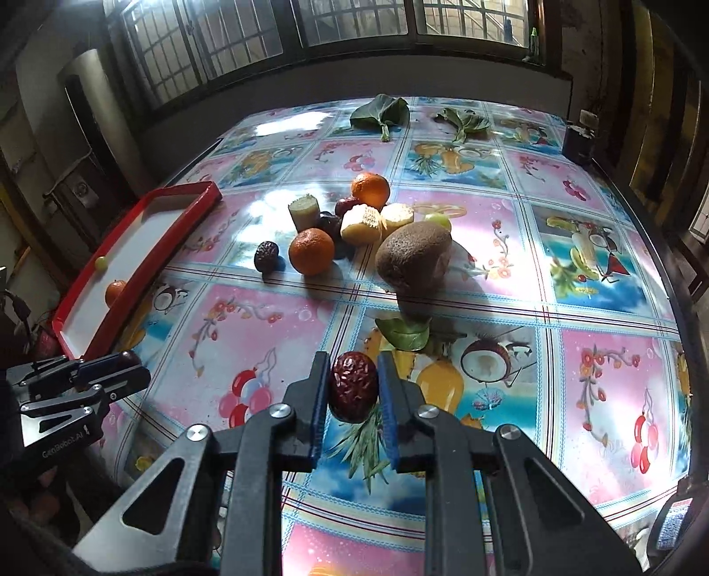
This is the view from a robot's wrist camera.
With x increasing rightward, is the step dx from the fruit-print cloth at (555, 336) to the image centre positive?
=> no
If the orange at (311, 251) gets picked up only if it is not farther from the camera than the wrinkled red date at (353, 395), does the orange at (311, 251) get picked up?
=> no
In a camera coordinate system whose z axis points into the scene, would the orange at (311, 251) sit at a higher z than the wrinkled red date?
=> yes
